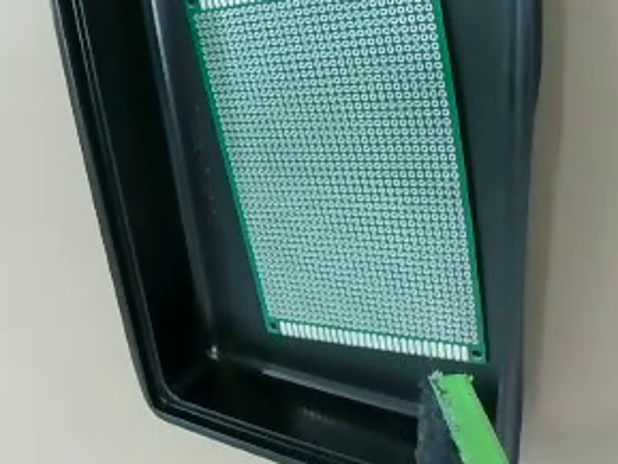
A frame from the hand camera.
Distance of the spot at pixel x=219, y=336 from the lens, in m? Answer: I'd estimate 0.283 meters.
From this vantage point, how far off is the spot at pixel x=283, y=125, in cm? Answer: That's 22.6 centimeters.
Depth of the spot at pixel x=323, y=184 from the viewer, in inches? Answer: 9.0 inches from the camera.
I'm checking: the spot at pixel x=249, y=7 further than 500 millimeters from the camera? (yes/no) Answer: no
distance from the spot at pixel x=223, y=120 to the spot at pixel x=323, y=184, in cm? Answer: About 3.7 centimeters apart.
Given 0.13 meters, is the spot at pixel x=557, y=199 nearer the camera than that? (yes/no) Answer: no
